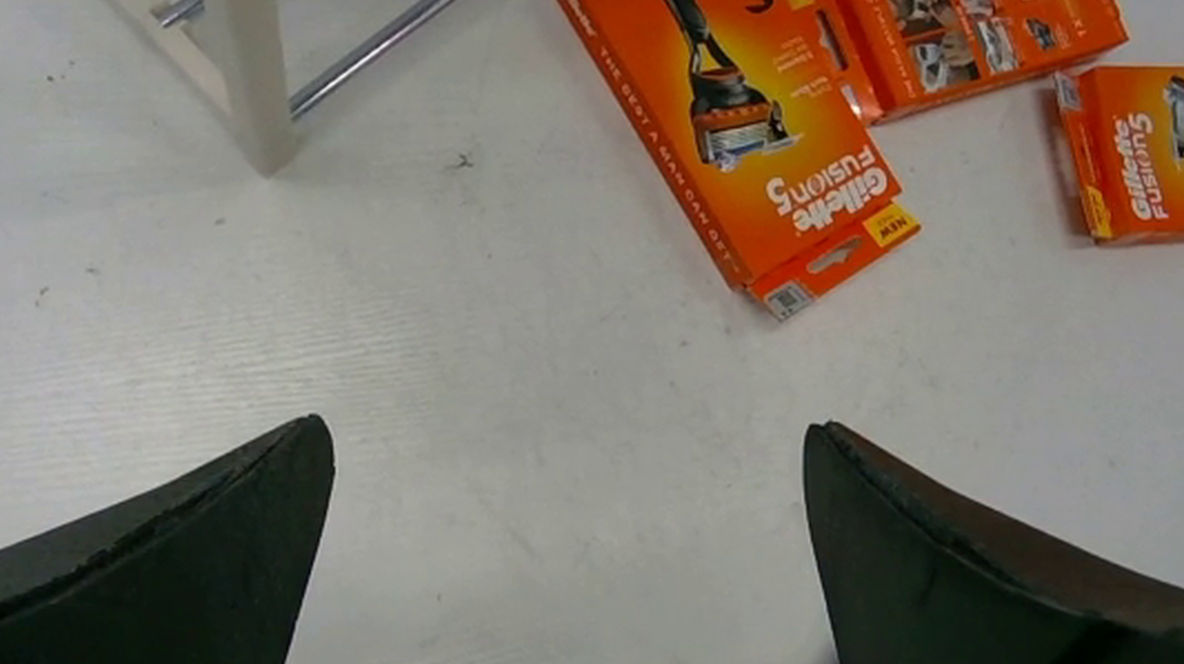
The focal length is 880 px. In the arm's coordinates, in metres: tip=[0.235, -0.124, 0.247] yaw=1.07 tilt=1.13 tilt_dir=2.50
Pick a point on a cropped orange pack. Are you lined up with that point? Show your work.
Cropped orange pack: pixel (947, 7)
Going straight down, the gripper lands at: (432, 490)
Error right in the picture ≈ 0.253 m
Error up in the picture ≈ 0.259 m
Picture right, in the arm's axes = (cos(yaw), sin(yaw)) = (cos(1.07), sin(1.07)) = (0.480, 0.877)
Picture up, in the arm's axes = (-sin(yaw), cos(yaw)) = (-0.877, 0.480)
Move = error right * picture right + error up * picture up = 0.253 * (0.480, 0.877) + 0.259 * (-0.877, 0.480) = (-0.106, 0.346) m
Goal = tip + move = (0.235, -0.124) + (-0.106, 0.346) = (0.129, 0.222) m
Length of the move = sqrt((-0.106)^2 + 0.346^2) = 0.362 m
Lined up (within 0.02 m)? 0.362 >= 0.02, so no
